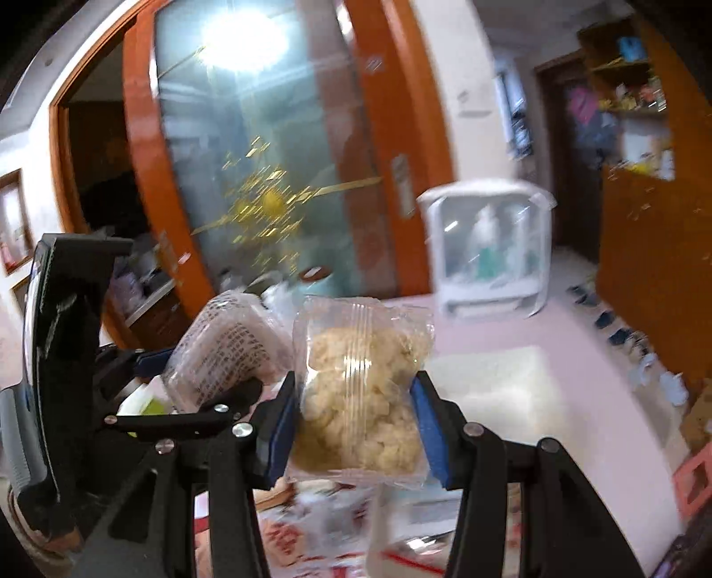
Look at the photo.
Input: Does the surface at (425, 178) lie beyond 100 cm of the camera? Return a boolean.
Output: False
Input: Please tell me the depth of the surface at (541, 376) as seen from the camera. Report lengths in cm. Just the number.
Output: 32.8
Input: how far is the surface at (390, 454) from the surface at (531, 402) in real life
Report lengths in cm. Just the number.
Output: 38.8
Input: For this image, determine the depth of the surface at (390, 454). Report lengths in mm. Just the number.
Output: 96
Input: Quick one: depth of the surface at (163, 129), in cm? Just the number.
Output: 55.6
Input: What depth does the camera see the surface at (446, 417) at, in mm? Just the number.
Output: 81
